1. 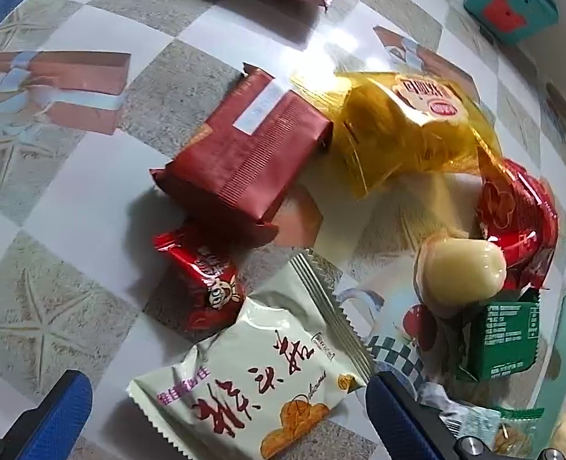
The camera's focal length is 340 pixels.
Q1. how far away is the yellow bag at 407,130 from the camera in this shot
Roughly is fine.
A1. Close to 13 cm.

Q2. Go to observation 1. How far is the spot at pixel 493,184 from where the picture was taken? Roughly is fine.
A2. Looks like 17 cm.

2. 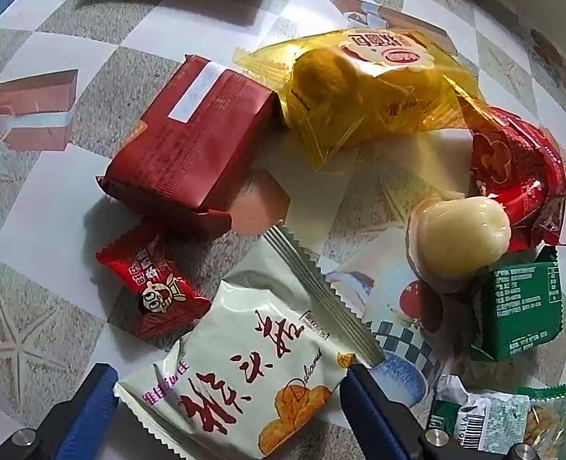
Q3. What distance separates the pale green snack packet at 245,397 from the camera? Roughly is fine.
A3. That's 10 cm.

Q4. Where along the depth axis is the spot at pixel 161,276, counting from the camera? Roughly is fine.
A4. 11 cm from the camera.

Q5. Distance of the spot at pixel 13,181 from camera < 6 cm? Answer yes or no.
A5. No

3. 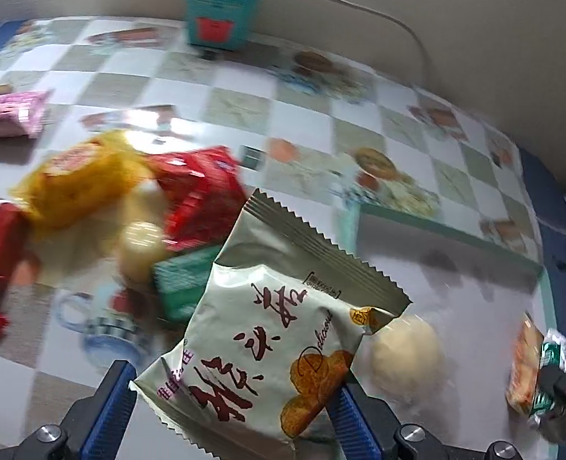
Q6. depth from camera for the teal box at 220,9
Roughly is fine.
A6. 32 cm, roughly.

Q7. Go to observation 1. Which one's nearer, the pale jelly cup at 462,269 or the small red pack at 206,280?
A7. The small red pack sits closer.

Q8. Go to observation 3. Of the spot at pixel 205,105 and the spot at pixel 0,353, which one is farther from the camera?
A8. It's the spot at pixel 205,105.

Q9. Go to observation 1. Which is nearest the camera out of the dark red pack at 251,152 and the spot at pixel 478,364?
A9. It's the dark red pack at 251,152.

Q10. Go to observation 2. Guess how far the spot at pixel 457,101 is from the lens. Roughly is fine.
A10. I'd say 15 cm.

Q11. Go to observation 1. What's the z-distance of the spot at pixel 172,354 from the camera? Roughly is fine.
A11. 12 cm.

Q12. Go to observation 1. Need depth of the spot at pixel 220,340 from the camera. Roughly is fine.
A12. That's 12 cm.

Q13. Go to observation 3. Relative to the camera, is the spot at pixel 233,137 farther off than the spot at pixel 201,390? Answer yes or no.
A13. Yes

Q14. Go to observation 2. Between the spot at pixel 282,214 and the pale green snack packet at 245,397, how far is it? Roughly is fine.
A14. Just about 7 cm.

